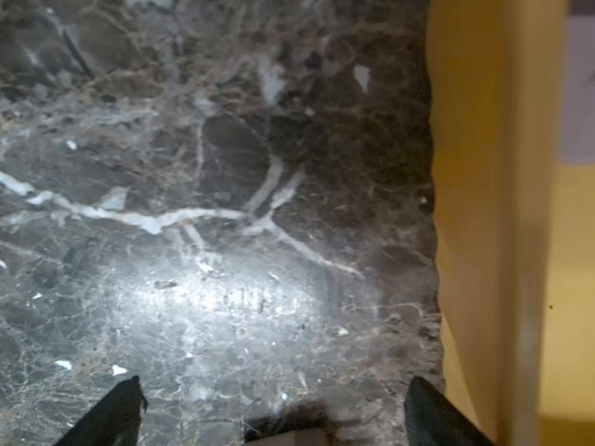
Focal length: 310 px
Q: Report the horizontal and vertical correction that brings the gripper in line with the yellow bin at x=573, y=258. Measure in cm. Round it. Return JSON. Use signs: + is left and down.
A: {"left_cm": -12, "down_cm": -2}
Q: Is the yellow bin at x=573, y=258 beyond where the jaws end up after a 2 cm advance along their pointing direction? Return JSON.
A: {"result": true}
